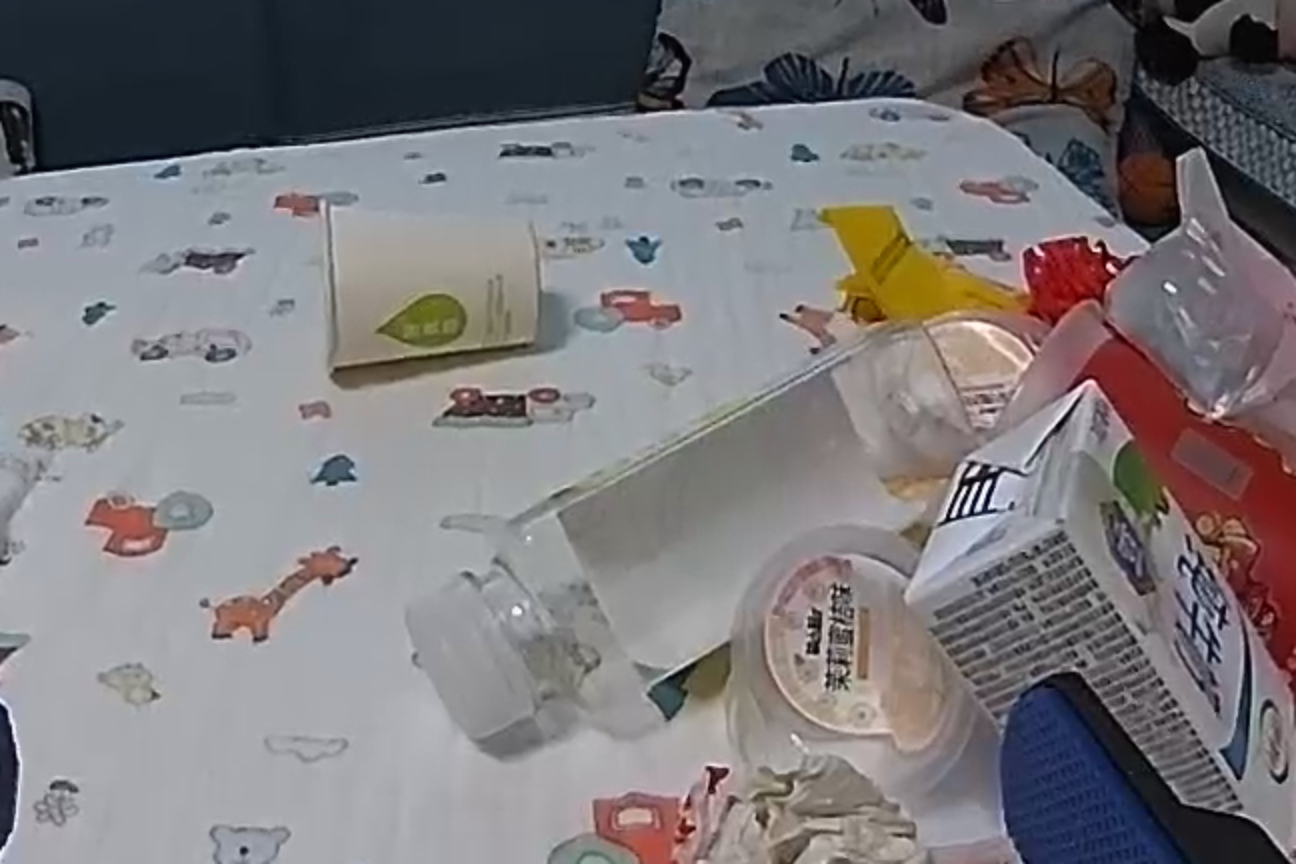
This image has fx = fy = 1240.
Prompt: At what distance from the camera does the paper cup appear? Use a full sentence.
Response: The depth of the paper cup is 0.466 m.

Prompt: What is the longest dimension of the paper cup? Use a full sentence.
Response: The actual length of the paper cup is close to 0.081 m.

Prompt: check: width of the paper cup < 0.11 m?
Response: yes

